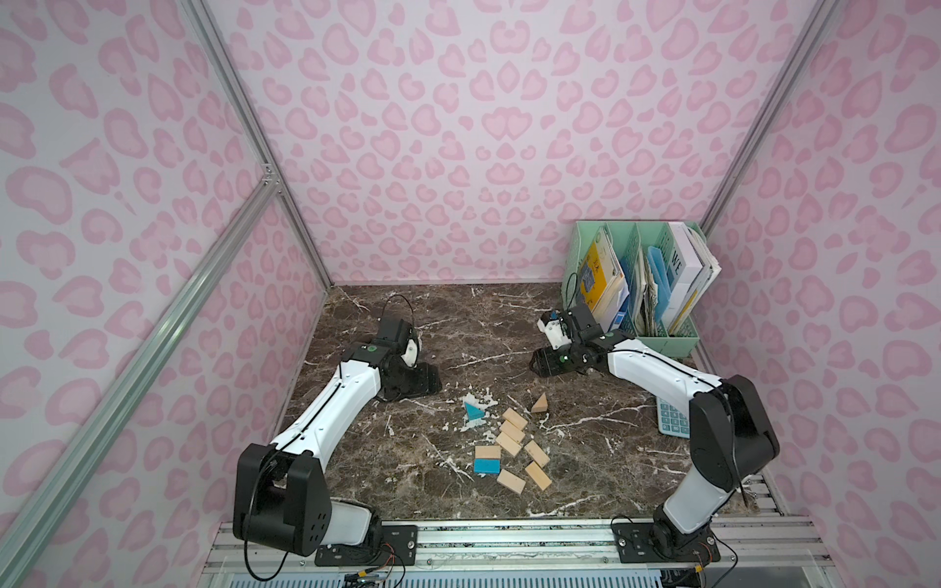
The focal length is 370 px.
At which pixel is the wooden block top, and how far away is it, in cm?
(510, 415), 92.2 cm
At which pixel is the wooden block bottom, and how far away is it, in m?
(509, 480), 0.828 m
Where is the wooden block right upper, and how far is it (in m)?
(532, 447), 0.873 m
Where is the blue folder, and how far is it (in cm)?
(657, 265), 92.2 cm
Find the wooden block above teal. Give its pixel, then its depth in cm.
(482, 453), 86.4 cm
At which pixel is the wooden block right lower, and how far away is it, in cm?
(542, 480), 82.4 cm
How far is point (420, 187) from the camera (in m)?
1.014
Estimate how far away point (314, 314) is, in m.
1.208
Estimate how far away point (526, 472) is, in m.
0.840
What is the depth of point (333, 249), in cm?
116.9
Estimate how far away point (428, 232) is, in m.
1.126
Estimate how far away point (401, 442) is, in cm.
89.4
